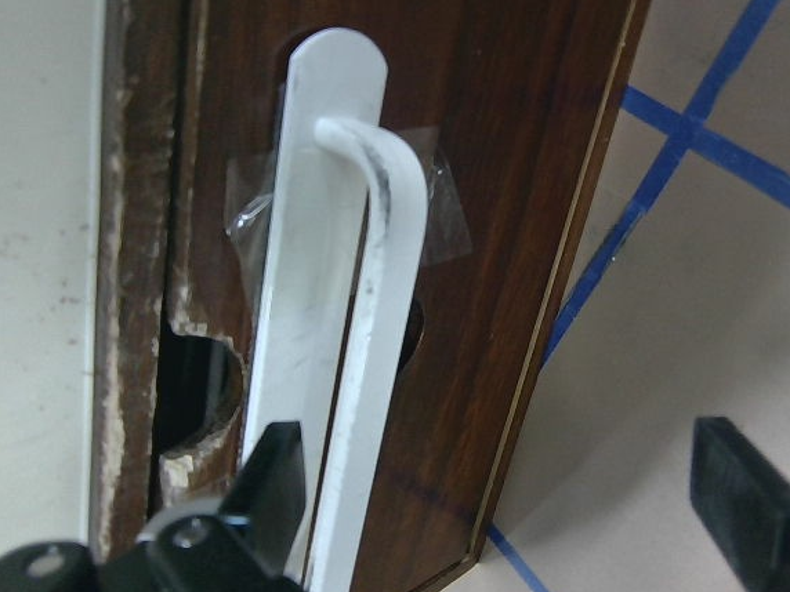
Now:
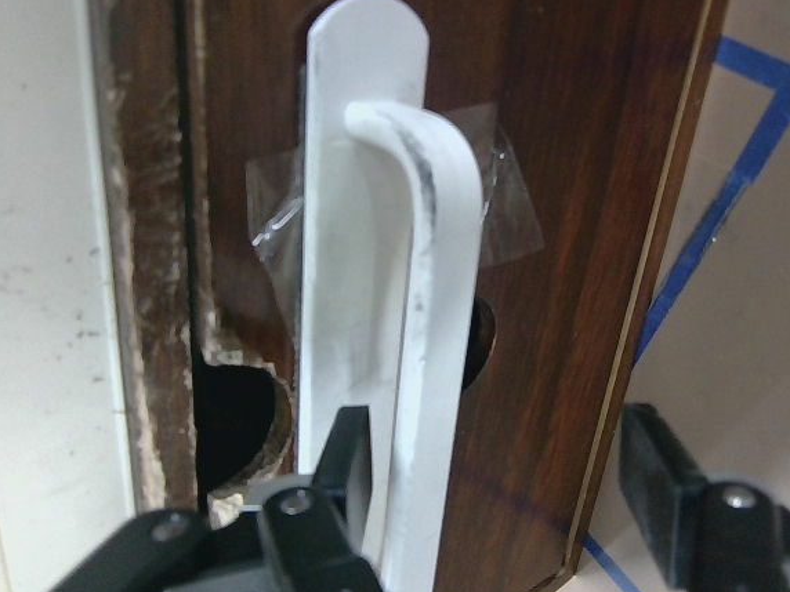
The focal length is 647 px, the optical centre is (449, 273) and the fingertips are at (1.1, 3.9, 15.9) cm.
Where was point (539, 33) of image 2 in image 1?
[476, 72]
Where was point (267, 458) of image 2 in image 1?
[216, 425]
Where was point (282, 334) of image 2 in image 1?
[242, 312]
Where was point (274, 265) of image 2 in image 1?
[242, 250]
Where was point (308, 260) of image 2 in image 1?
[272, 248]
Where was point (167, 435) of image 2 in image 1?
[132, 396]
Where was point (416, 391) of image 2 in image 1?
[361, 362]
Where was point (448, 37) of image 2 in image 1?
[402, 70]
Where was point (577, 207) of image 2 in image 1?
[500, 221]
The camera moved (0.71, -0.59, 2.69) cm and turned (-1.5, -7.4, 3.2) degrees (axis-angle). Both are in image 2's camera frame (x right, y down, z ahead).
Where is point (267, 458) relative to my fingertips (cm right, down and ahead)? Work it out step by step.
Match in image 1: (216, 425)
Lens distortion: small
Without the rotation = (216, 425) rotated by (1.5, 7.4, -3.2) degrees = (316, 412)
Parallax in x = 316 - 267 = 49 px
Pixels from centre = 316 - 449 = -133 px
Depth = (focal length × move right - pixels from centre × move ahead) / parallax = (647 × 0.71 - (-133) × 2.69) / 49 = (459.37 - (-357.77)) / 49 = 817.14 / 49 = 16.7 cm
Right of the camera = (x - centre x) × depth / focal length = (267 - 449) × 16.7 / 647 = -4.7 cm
Down from the camera = (y - centre y) × depth / focal length = (458 - 273) × 16.7 / 647 = 4.8 cm
Offset = (right, down, depth) - fingertips = (-4.7, 4.8, 16.7) - (1.1, 3.9, 15.9) = (-5.8, 0.9, 0.8) cm
Would closing now pinch that exact spot? no
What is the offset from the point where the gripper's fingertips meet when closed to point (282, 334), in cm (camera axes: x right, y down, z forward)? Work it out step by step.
Match in image 1: (242, 312)
Lens distortion: small
Without the rotation = (242, 312) rotated by (1.5, 7.4, -3.2) degrees = (333, 303)
Parallax in x = 333 - 282 = 51 px
Pixels from centre = 333 - 449 = -116 px
Depth = (focal length × move right - pixels from centre × move ahead) / parallax = (647 × 0.71 - (-116) × 2.69) / 51 = (459.37 - (-312.04)) / 51 = 771.41 / 51 = 15.1 cm
Right of the camera = (x - centre x) × depth / focal length = (282 - 449) × 15.1 / 647 = -3.9 cm
Down from the camera = (y - centre y) × depth / focal length = (334 - 273) × 15.1 / 647 = 1.4 cm
Offset = (right, down, depth) - fingertips = (-3.9, 1.4, 15.1) - (1.1, 3.9, 15.9) = (-5.0, -2.5, -0.8) cm
Would closing now pinch that exact spot? no
